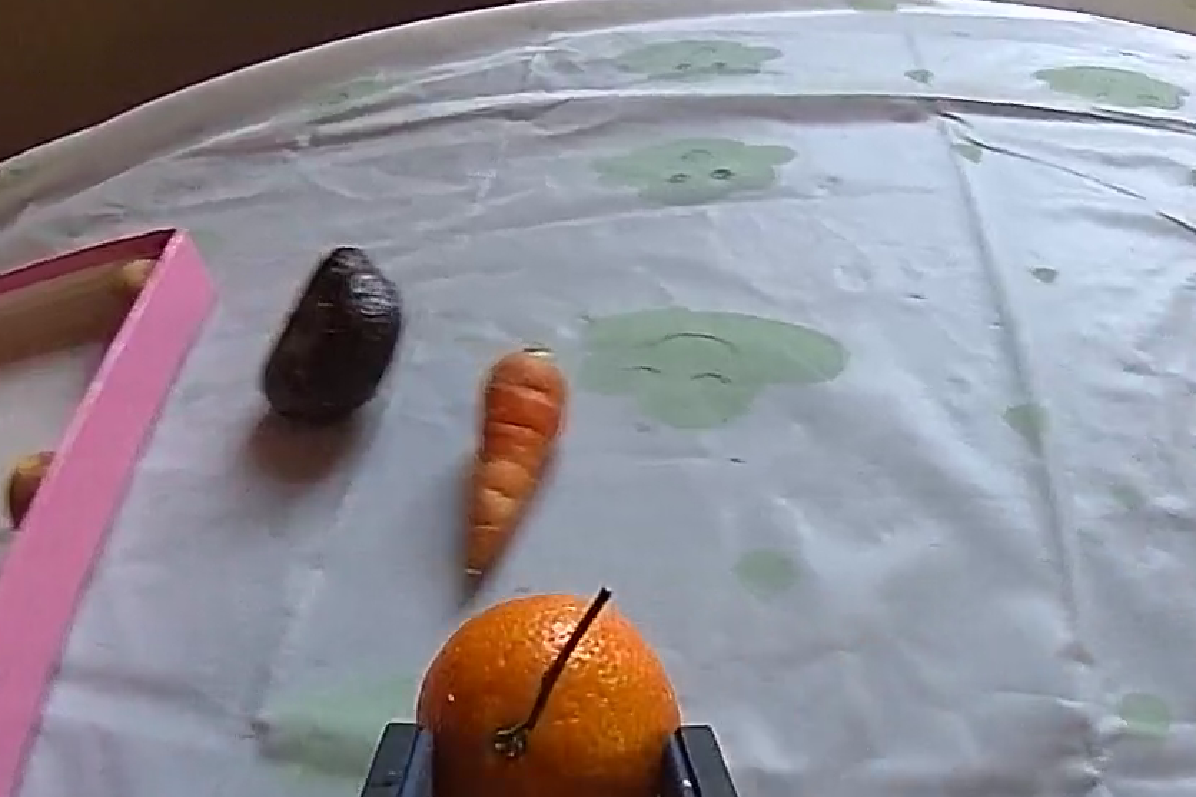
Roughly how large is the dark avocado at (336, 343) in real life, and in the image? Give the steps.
True span ~ 4.5 cm
Edges: (297, 419), (376, 268)
Span in pixels = sqrt((376 - 297)**2 + (419 - 268)**2) = 170 px
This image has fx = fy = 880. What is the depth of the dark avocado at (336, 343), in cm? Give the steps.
Distance = focal length * true span / span in pixels = 880 * 4.5 / 170 = 23.3 cm
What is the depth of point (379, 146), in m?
0.34
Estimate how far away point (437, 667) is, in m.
0.13
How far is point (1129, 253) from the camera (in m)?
0.22
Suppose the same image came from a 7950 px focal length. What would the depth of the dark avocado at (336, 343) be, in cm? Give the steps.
Distance = focal length * true span / span in pixels = 7950 * 4.5 / 170 = 210.4 cm
